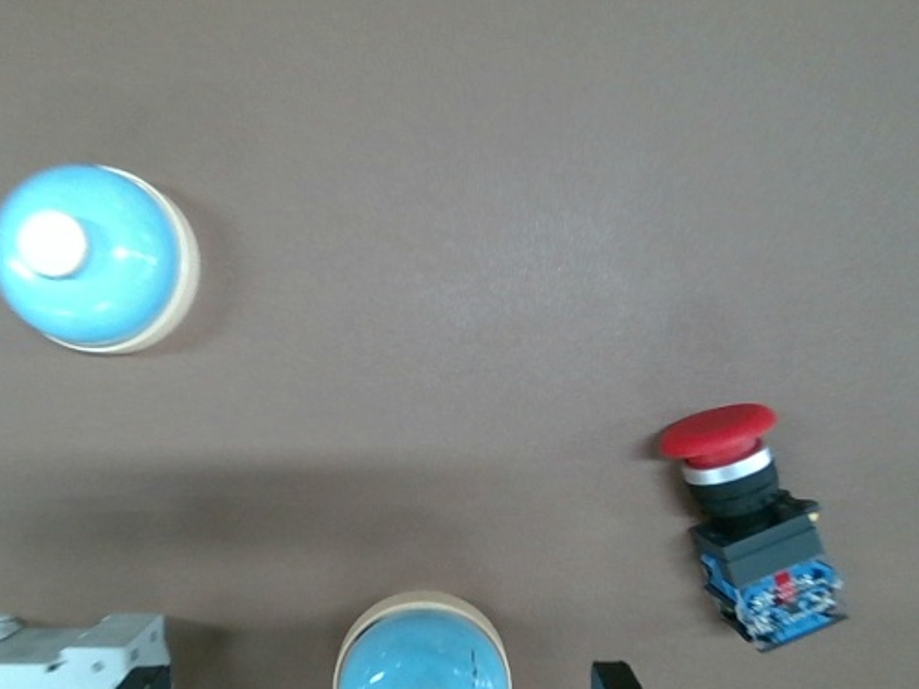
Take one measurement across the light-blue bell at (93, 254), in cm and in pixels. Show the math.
Physical size ~ 6.1 cm
Endpoints: (93, 166), (93, 352)
Apparent size = 352 - 166 = 186 px
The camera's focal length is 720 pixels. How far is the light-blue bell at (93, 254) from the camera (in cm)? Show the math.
Distance = focal length * physical size / apparent size = 720 * 6.1 / 186 = 23.6 cm
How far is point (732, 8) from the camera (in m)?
0.25
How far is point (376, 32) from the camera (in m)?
0.25
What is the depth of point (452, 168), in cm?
25.5
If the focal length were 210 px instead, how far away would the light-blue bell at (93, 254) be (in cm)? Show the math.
Distance = focal length * physical size / apparent size = 210 * 6.1 / 186 = 6.9 cm
